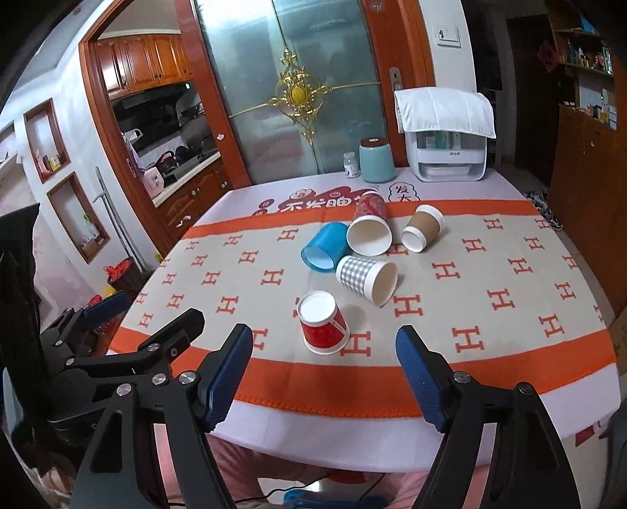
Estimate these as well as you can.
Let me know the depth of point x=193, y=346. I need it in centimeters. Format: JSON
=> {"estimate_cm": 41.9}
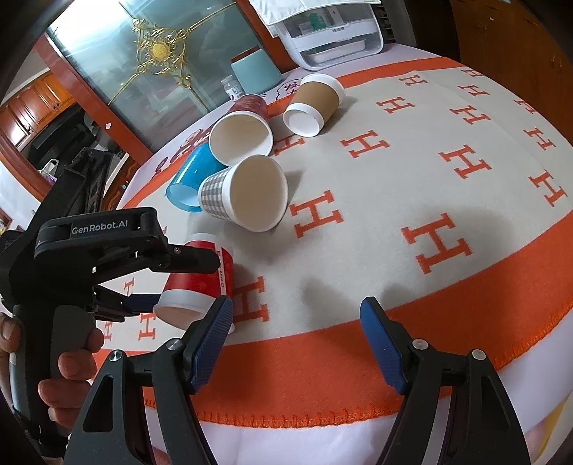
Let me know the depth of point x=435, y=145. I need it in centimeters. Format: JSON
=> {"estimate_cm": 19.9}
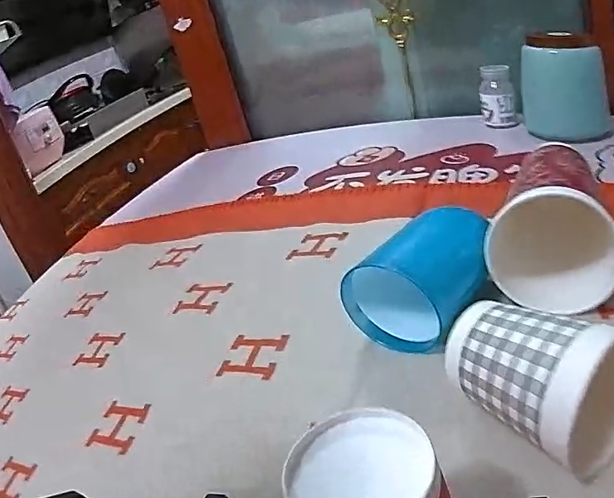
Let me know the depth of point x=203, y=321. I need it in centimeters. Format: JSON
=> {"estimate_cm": 43.6}
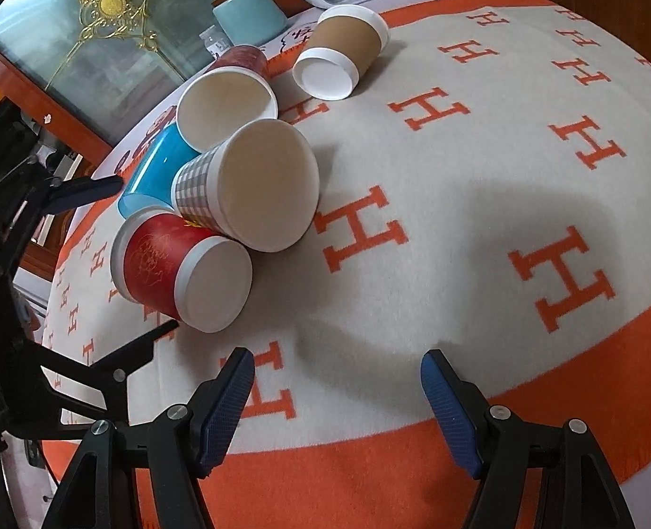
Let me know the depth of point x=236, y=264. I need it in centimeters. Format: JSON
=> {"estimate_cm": 15.7}
